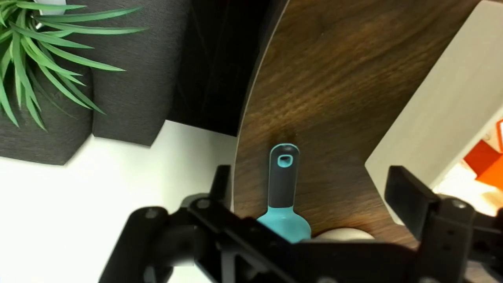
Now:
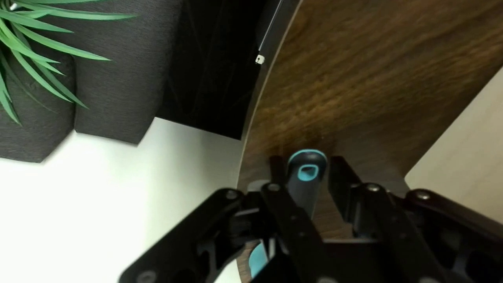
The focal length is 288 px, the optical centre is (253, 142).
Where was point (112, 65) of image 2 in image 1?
[125, 73]
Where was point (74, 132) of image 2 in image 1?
[92, 136]
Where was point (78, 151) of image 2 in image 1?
[95, 154]
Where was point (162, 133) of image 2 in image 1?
[173, 135]
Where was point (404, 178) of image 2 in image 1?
[364, 164]
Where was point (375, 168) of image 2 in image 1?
[340, 157]
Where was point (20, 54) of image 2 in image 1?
[46, 68]
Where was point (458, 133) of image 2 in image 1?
[398, 127]
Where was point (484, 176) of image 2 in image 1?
[411, 159]
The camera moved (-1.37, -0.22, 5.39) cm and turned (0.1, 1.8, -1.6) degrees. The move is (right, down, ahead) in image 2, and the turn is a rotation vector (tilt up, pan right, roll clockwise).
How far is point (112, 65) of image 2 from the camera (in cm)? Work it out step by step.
In image 1: (125, 73)
Lens distortion: small
With the camera's turn undone = (125, 73) rotated by (-0.1, -1.8, 1.6) degrees = (116, 69)
Disparity in x = 116 − 112 = 4 px, too small to triangulate
Depth ≈ 77.2 cm
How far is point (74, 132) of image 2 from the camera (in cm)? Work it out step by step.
In image 1: (92, 136)
Lens distortion: small
With the camera's turn undone = (92, 136) rotated by (-0.1, -1.8, 1.6) degrees = (80, 132)
Disparity in x = 80 − 74 = 6 px, too small to triangulate
Depth ≈ 92.4 cm
